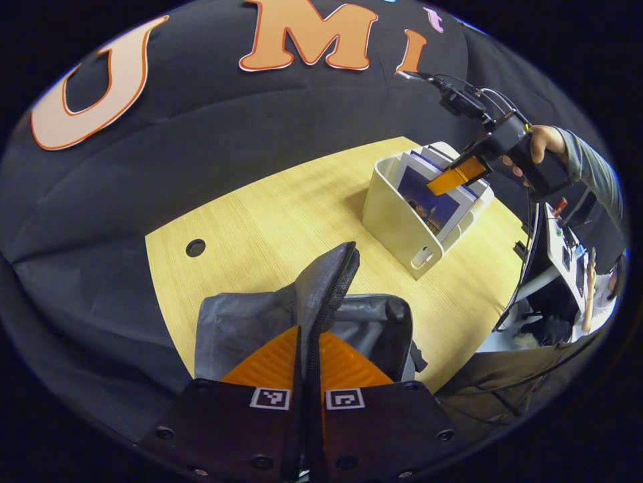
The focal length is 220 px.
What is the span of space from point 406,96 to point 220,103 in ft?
2.21

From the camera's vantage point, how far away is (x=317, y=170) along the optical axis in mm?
675

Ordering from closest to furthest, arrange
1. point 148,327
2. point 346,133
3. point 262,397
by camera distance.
point 262,397 < point 148,327 < point 346,133

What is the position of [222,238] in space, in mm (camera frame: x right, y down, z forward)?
(-247, -10, 497)

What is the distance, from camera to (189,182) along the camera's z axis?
0.45 m

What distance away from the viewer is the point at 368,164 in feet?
2.37

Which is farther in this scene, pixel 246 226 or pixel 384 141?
pixel 384 141

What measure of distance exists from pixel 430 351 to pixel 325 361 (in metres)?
0.41

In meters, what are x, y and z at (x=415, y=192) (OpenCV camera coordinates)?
(0.189, -0.111, 0.390)

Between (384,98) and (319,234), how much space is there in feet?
1.93

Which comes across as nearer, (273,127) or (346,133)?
(273,127)

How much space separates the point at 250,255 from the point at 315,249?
0.498 feet

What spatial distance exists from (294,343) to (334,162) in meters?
0.72

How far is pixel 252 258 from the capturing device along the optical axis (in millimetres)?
473

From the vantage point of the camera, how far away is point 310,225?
0.54 meters

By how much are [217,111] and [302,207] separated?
0.36 m

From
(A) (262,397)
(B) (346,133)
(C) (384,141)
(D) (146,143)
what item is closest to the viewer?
(A) (262,397)

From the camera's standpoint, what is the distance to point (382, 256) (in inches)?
19.90

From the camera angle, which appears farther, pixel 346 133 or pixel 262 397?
pixel 346 133

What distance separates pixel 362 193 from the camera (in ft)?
2.06

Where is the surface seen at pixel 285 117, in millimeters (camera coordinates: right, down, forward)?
(-84, -366, 462)

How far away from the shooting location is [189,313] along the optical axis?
374 millimetres

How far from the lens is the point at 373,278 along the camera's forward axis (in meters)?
0.47
